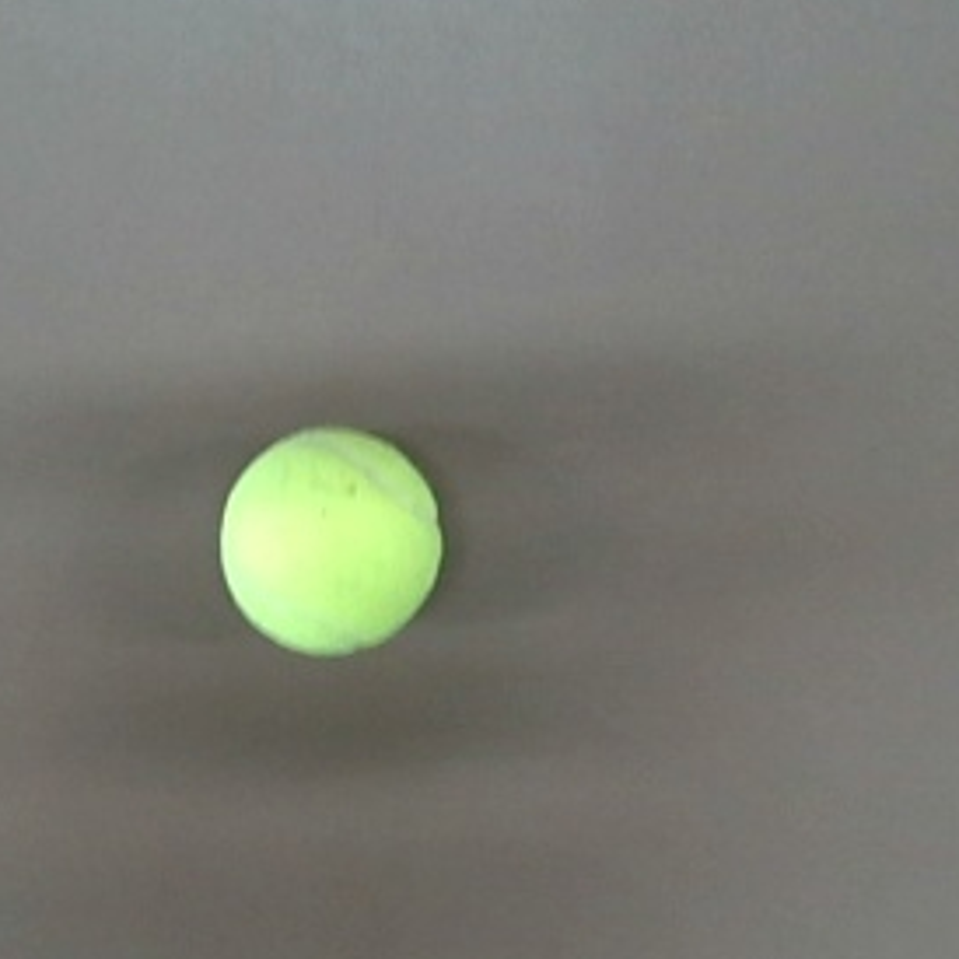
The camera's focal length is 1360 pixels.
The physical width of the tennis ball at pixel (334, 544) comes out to 65mm.
